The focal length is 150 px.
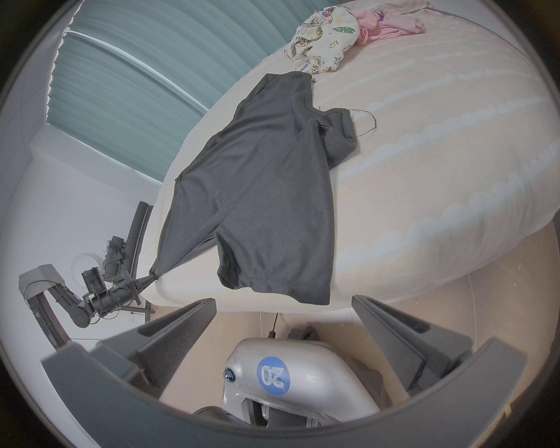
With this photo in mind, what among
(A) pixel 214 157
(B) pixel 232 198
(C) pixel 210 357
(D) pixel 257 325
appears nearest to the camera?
(B) pixel 232 198

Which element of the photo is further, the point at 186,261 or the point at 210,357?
the point at 210,357

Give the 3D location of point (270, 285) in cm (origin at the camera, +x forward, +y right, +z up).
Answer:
(14.7, -0.9, -6.2)

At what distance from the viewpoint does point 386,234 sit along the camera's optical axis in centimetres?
10.2

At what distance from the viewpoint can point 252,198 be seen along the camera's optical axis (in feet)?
0.653

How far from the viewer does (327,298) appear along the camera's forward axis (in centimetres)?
11.8

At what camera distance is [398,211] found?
99 millimetres

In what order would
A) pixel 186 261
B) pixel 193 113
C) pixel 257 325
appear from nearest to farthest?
pixel 186 261
pixel 257 325
pixel 193 113

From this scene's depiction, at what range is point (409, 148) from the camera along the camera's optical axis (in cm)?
10.2

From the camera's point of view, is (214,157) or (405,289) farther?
(214,157)

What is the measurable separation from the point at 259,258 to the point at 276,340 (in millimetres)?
314

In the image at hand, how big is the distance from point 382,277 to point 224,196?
24.9 cm

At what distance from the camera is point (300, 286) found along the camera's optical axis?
130 millimetres

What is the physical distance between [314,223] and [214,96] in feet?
6.060

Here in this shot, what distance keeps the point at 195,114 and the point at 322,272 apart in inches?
79.35

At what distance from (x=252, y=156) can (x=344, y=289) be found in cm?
23.8

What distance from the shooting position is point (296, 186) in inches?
6.24

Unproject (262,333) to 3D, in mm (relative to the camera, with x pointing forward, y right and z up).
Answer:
(587, -78, -492)

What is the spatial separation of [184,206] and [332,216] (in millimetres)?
420

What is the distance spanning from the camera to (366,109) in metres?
0.142

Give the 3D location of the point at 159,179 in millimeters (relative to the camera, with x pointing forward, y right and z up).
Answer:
(2073, -2022, 744)

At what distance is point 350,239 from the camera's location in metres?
0.117

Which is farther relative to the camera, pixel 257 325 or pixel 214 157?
pixel 257 325
